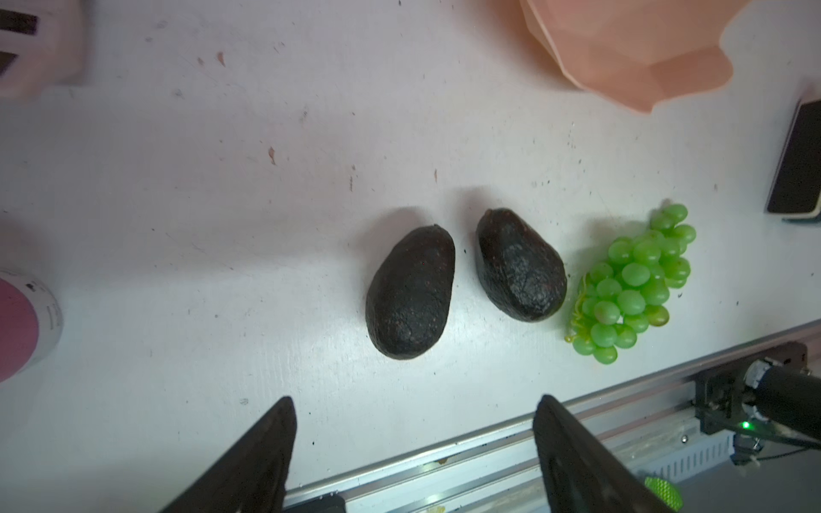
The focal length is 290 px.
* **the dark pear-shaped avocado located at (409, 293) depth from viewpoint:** 18.1 cm
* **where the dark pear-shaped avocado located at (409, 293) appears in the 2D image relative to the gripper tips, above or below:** above
